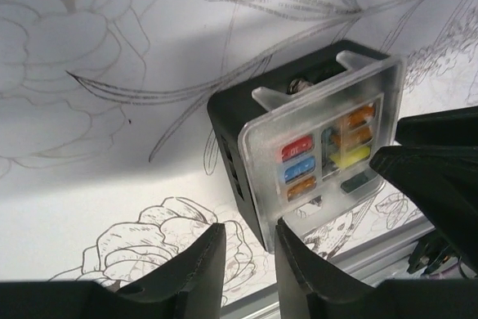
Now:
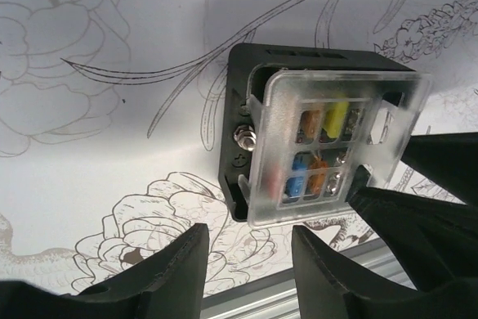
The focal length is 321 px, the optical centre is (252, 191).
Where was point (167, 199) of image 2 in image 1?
[159, 226]
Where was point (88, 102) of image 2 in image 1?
[90, 122]
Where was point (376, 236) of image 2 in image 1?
[341, 251]
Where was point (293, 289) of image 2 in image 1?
[265, 308]
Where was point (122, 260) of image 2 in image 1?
hidden
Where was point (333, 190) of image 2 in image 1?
moved
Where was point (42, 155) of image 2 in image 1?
[23, 181]
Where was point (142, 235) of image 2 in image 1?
[125, 266]
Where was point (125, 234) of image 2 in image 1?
[106, 266]
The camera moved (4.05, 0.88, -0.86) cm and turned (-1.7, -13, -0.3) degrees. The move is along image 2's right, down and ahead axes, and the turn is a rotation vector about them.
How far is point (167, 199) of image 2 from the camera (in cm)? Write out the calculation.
Match in image 1: (159, 226)
Lens distortion: small
With the camera's turn undone = (159, 226) rotated by (1.7, 13, 0.3) degrees = (234, 215)
Disparity in x = 234 - 167 = 67 px
Pixels from centre = 234 - 252 = -18 px
Depth = (focal length * move right - pixels from centre * move ahead) / disparity = (321 * 4.05 - (-18) * (-0.86)) / 67 = (1300.05 - 15.48) / 67 = 1284.57 / 67 = 19.2 cm
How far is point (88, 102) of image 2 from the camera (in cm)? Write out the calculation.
Match in image 1: (90, 122)
Lens distortion: small
With the camera's turn undone = (90, 122) rotated by (1.7, 13, 0.3) degrees = (173, 117)
Disparity in x = 173 - 88 = 85 px
Pixels from centre = 173 - 252 = -79 px
Depth = (focal length * move right - pixels from centre * move ahead) / disparity = (321 * 4.05 - (-79) * (-0.86)) / 85 = (1300.05 - 67.94) / 85 = 1232.11 / 85 = 14.5 cm
